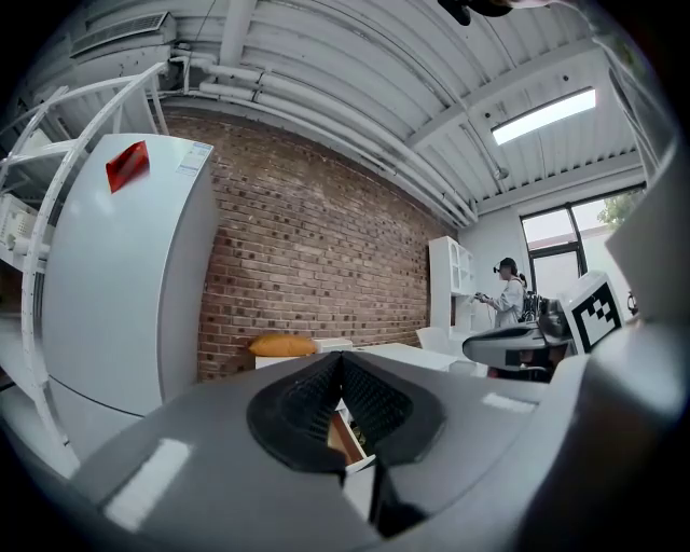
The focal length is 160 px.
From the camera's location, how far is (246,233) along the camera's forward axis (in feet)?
3.10

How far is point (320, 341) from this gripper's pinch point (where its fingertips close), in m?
1.02

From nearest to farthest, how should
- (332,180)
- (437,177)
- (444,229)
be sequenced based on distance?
(332,180) → (437,177) → (444,229)

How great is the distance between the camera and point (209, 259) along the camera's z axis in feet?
2.67

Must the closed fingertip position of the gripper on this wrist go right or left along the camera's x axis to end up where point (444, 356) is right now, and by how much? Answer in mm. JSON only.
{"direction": "right", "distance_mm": 771}

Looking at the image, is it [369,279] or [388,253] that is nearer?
[369,279]

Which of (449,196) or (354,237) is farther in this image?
(449,196)

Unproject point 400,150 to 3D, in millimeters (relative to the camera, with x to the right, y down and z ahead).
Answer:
(571, -1204, 1312)

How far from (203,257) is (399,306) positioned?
5.348 ft

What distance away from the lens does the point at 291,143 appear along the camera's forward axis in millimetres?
1184

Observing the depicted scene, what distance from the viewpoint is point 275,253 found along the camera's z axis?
1.03 meters

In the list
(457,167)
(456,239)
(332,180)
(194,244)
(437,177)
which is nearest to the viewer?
(194,244)

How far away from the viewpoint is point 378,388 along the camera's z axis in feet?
0.21

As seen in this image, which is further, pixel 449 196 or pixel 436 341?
pixel 449 196

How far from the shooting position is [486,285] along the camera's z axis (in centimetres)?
221.8

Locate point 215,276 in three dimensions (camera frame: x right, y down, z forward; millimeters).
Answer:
(-750, 16, 823)

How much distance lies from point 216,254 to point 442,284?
6.967ft

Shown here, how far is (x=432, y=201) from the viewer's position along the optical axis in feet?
6.71

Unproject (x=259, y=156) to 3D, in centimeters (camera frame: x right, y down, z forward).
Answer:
(-64.1, -91.2, 102.6)

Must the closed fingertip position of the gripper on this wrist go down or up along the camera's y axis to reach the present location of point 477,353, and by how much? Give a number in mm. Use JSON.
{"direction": "down", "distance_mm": 46}

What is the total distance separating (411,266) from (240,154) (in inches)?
76.77

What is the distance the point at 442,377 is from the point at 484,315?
112.18 inches

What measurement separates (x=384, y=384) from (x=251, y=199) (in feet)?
4.09

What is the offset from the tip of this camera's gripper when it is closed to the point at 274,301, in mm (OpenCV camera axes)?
(-440, 123, 883)

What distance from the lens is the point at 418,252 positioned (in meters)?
1.91

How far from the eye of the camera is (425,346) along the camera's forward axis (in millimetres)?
1265

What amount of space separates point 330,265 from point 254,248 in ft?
1.81
